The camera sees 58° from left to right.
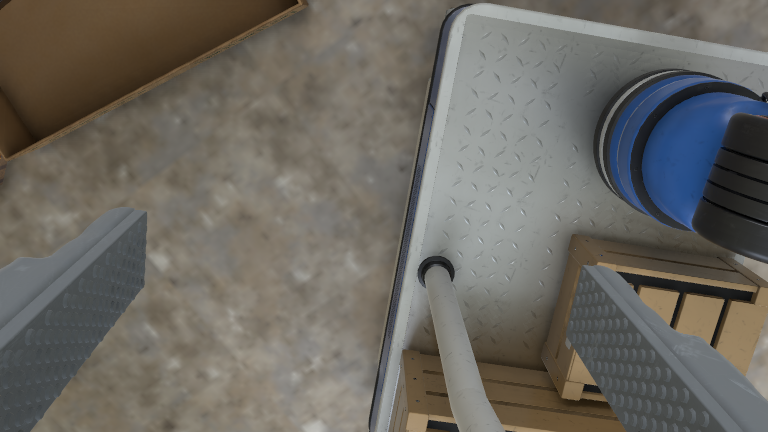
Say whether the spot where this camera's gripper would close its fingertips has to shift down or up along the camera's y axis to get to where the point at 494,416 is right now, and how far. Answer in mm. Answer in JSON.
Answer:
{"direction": "down", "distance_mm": 174}

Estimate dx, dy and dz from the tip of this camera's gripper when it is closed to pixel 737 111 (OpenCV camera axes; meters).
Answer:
(0.408, -0.136, 0.576)

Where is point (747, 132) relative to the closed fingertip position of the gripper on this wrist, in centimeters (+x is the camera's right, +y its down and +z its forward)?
(37.3, -10.2, 48.9)

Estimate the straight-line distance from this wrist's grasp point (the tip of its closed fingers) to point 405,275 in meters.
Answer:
0.904

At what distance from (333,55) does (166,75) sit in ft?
0.987

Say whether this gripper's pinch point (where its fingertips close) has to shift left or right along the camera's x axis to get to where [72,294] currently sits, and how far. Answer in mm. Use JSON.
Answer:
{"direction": "left", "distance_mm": 61}

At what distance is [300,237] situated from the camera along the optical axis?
1.367m

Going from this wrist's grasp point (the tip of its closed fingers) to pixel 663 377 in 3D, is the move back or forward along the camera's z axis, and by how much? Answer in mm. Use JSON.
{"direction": "back", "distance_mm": 57}

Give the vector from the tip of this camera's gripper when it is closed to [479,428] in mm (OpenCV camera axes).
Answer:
(93, 176, 420)

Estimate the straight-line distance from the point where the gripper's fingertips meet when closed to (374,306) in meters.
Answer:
1.216

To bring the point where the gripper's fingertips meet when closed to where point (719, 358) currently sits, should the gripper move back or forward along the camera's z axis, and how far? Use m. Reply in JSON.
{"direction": "back", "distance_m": 0.053}

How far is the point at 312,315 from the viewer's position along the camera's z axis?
4.641ft

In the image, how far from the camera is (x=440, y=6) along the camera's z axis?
124.8cm

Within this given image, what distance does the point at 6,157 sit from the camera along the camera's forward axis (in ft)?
3.893

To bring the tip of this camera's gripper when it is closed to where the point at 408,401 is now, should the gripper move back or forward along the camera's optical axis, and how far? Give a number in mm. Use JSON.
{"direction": "forward", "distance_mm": 780}

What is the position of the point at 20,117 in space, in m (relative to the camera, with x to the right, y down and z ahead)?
(-0.677, -0.183, 1.284)

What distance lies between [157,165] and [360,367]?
58.0 centimetres

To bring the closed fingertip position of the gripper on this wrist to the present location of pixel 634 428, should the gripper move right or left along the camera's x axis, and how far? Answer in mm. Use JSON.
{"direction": "right", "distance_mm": 65}

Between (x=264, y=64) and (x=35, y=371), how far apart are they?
3.900 feet

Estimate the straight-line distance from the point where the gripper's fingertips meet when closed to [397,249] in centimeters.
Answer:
112.4
